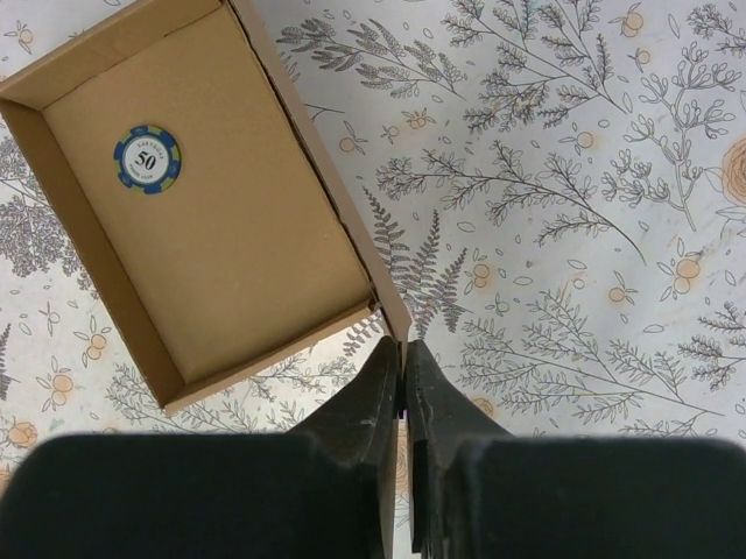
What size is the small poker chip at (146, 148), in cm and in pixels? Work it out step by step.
Actual size ~ 4.0 cm
Edge pixels: (146, 125), (146, 193)
Size in pixels = 193 - 125 = 68 px
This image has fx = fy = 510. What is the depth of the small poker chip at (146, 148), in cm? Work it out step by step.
Distance from the camera = focal length * actual size / size in pixels = 510 * 4.0 / 68 = 30.0 cm
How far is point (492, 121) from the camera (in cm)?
28.6
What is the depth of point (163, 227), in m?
0.295
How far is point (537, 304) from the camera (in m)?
0.293
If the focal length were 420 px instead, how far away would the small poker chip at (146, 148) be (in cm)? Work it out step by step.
Distance from the camera = focal length * actual size / size in pixels = 420 * 4.0 / 68 = 24.7 cm
